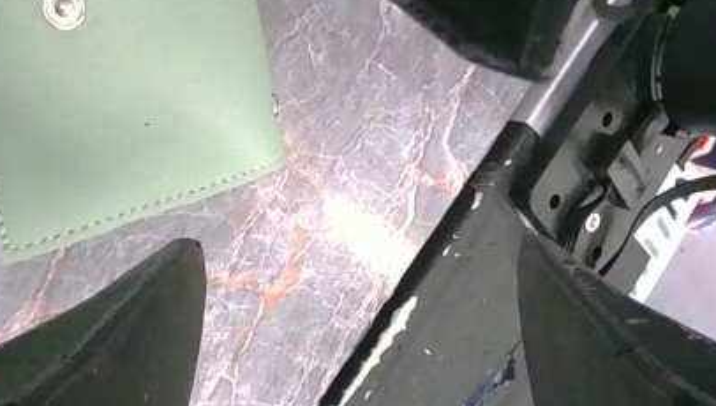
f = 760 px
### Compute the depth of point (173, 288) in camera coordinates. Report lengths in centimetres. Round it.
12 cm

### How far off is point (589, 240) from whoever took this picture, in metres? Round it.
0.31 m

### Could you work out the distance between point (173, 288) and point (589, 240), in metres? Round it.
0.22 m

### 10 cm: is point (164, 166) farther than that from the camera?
yes

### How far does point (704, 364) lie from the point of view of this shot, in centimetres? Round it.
9 cm

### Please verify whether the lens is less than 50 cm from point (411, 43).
yes

